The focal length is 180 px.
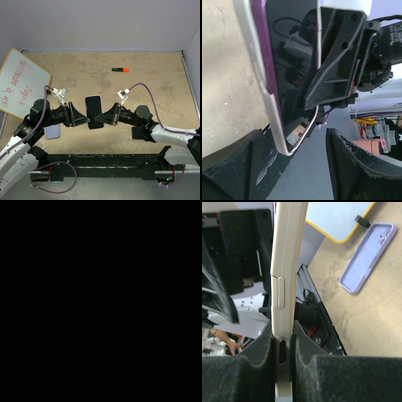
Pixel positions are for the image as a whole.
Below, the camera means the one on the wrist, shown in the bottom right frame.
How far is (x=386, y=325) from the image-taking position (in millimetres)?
307

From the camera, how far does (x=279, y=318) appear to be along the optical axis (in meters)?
0.100

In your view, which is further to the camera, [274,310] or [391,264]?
[391,264]

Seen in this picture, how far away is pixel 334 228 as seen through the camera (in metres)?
0.456

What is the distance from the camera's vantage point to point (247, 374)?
43mm

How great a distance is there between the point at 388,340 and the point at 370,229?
0.248 metres

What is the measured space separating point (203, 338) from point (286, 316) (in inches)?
48.79

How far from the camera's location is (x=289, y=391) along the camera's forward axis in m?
0.108

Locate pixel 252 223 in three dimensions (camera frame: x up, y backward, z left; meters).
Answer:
(0.090, -0.205, 0.057)

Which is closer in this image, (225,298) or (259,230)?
(225,298)

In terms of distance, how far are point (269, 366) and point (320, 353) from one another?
2.3cm

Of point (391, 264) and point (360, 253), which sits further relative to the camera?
point (360, 253)

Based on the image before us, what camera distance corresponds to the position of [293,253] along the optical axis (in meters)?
0.086

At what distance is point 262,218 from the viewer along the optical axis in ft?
0.673

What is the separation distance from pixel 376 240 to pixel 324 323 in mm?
215

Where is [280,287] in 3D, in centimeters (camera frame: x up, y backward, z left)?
(0.7, -9.3, 1.1)

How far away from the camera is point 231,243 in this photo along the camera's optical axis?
0.646 ft
